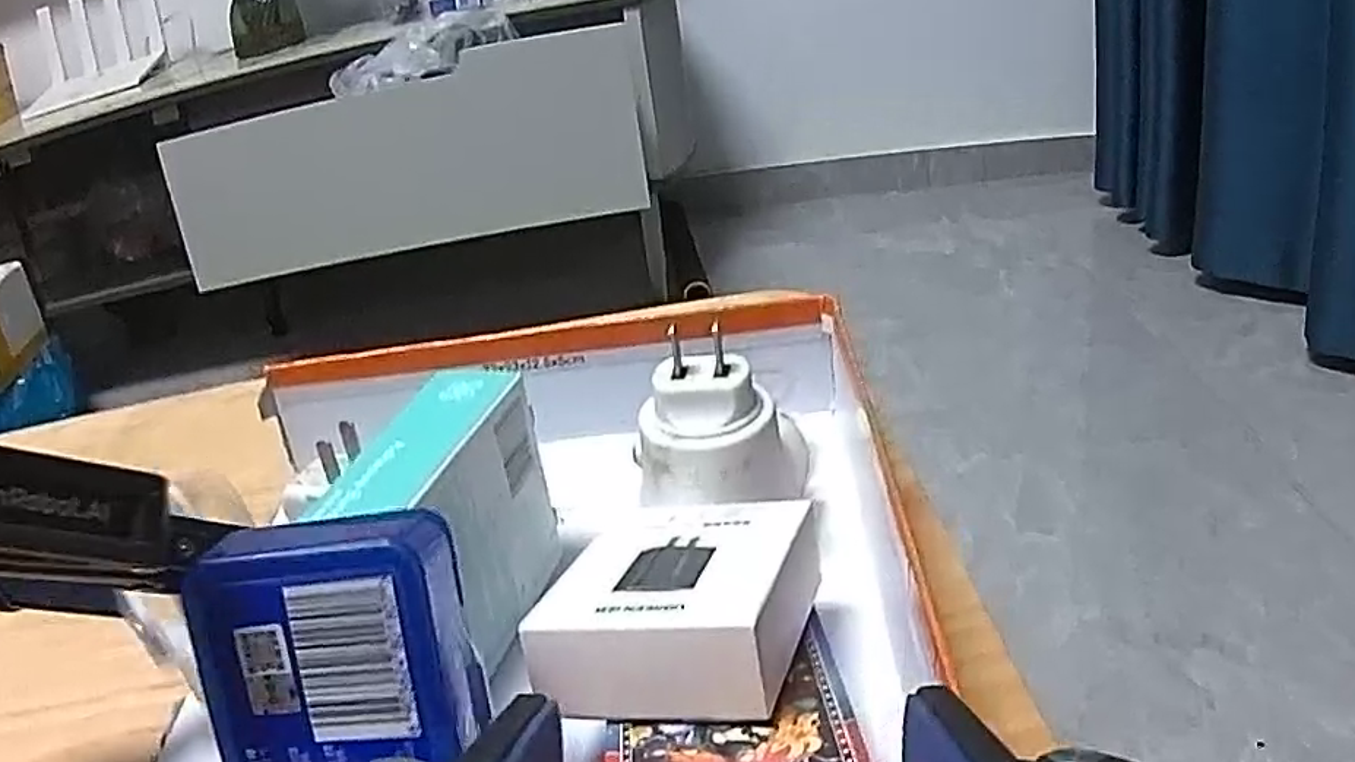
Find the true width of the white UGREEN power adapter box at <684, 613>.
The white UGREEN power adapter box at <684, 613>: about 0.070 m.

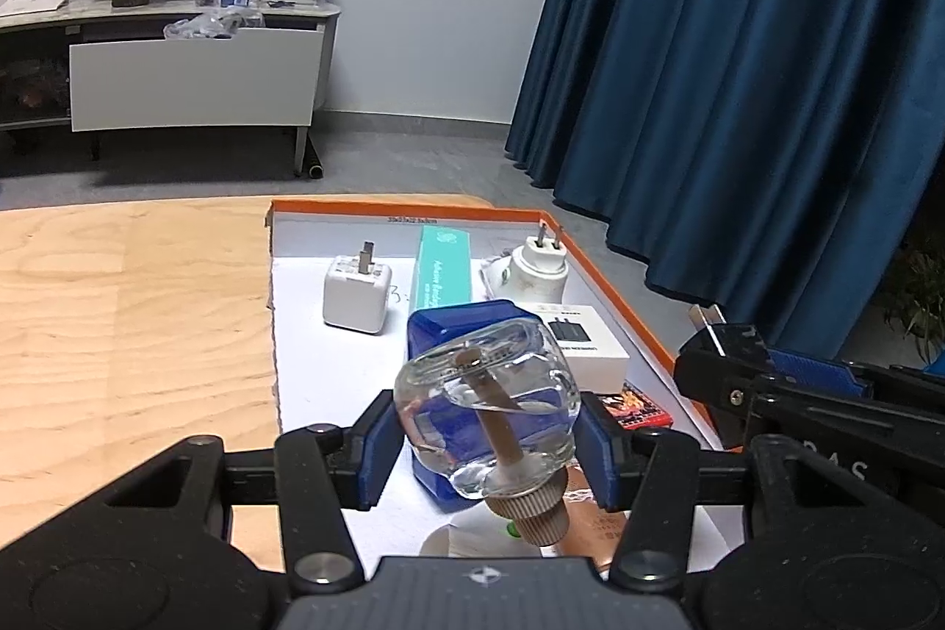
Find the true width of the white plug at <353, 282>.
The white plug at <353, 282>: about 0.041 m.

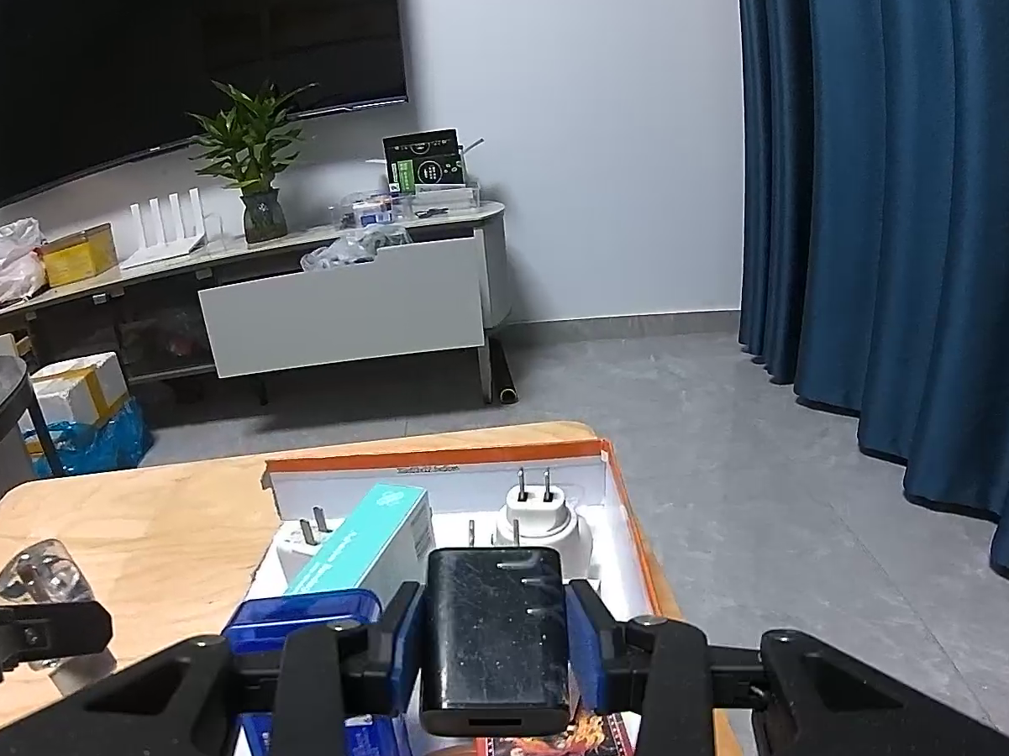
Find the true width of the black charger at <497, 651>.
The black charger at <497, 651>: about 0.028 m.

